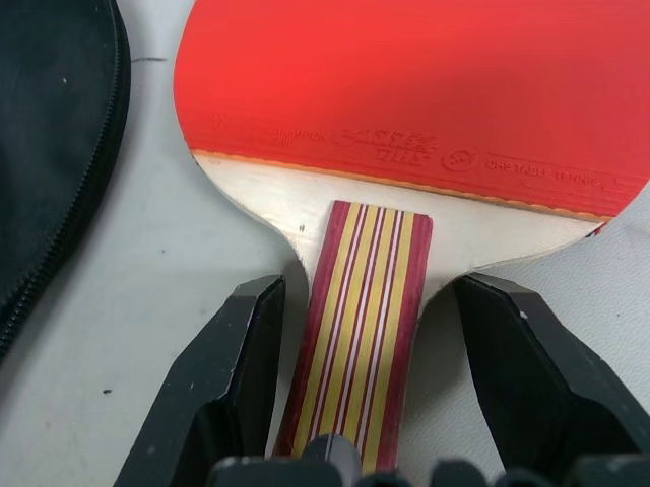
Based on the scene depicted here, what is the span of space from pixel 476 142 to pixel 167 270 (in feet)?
0.302

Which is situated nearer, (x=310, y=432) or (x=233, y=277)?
(x=310, y=432)

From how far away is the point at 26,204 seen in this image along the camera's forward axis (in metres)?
0.121

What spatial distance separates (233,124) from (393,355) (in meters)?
0.076

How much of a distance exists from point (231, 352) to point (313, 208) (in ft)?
0.156

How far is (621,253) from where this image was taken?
10.9 cm

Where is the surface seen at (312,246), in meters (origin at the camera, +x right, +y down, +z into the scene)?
(-0.002, 0.001, 0.099)

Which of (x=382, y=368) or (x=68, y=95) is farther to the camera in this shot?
(x=68, y=95)

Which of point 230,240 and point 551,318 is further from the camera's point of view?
point 230,240

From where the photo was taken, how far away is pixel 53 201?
121mm

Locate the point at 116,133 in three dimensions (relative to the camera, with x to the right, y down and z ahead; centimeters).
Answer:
(-6.8, -3.6, 13.0)

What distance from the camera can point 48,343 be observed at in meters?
0.108

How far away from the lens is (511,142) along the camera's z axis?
101 mm

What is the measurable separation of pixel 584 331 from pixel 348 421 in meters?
0.068

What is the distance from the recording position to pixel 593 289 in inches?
4.17

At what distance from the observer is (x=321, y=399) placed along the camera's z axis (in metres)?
0.080

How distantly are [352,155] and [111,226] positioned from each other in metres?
0.076

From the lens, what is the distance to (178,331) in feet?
0.355

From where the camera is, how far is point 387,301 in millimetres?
87

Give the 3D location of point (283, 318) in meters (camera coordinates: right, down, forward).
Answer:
(-0.010, 0.021, 0.111)

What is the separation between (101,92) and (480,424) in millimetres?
153
